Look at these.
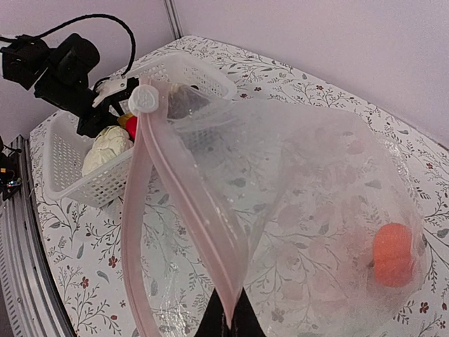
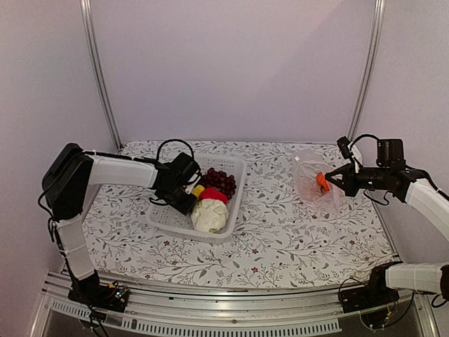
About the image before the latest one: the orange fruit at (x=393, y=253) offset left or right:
Right 21 cm
